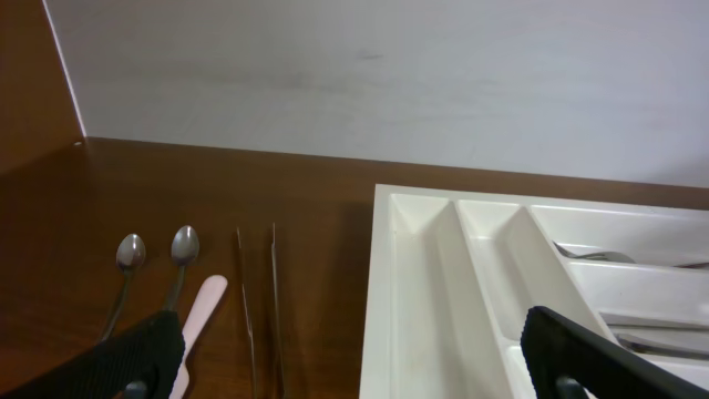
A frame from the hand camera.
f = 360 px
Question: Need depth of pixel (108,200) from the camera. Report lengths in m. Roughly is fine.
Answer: The camera sees pixel (108,200) at a depth of 0.47 metres.

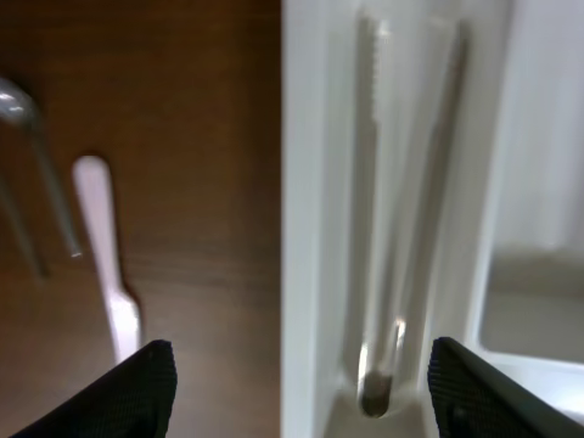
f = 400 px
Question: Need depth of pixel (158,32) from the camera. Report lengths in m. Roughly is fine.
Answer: The camera sees pixel (158,32) at a depth of 0.23 metres.

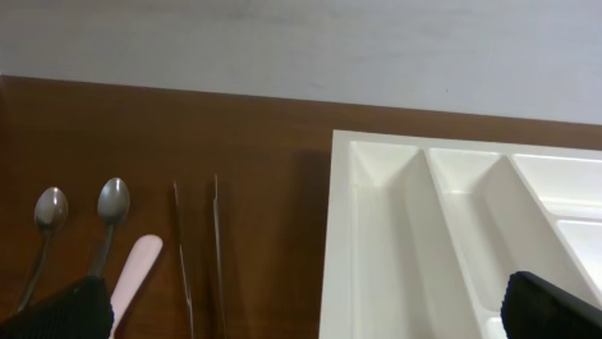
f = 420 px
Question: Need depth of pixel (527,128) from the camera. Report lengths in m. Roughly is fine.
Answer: The camera sees pixel (527,128) at a depth of 0.57 metres.

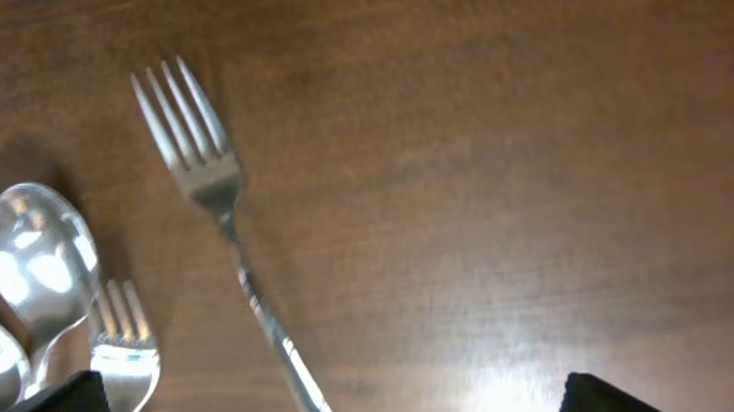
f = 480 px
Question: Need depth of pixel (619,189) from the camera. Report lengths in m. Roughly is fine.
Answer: The camera sees pixel (619,189) at a depth of 0.19 metres.

